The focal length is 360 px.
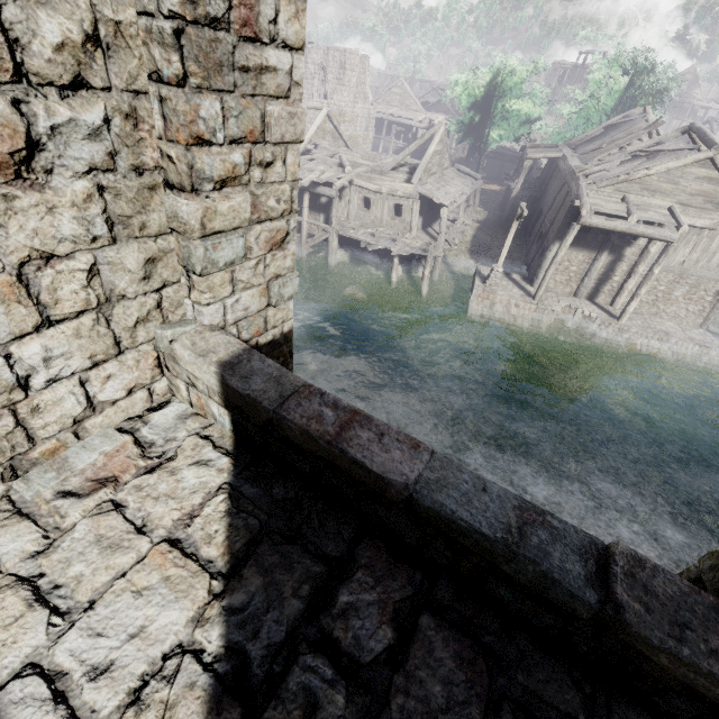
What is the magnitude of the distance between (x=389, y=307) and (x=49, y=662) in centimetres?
2057

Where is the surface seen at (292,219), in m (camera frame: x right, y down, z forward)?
(-0.71, -1.49, 3.83)

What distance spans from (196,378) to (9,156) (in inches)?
75.5

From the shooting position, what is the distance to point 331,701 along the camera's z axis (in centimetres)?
212

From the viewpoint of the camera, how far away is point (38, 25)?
6.24 feet

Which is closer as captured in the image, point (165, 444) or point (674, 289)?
point (165, 444)

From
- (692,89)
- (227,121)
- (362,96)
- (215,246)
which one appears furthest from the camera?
(692,89)

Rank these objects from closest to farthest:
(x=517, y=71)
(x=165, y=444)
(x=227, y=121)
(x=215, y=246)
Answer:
(x=227, y=121) → (x=215, y=246) → (x=165, y=444) → (x=517, y=71)

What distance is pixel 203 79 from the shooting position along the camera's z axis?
2.45 m

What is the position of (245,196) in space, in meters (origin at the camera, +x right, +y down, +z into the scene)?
(-1.00, -1.43, 3.14)

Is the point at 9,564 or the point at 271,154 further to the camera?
the point at 271,154

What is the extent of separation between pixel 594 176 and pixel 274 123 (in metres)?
22.6

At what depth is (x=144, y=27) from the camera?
223 centimetres

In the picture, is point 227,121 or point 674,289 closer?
point 227,121

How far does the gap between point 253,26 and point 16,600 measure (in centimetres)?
418

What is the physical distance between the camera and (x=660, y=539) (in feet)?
35.3

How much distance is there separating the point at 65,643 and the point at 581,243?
24980 mm

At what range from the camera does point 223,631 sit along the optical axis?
2.31 m

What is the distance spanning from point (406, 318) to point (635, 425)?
11.9m

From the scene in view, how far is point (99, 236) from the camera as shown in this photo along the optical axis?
102 inches

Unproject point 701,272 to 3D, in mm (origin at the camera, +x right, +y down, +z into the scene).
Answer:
(18793, -4783, 19750)

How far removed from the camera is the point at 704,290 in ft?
66.3

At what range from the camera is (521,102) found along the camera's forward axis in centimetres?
3488
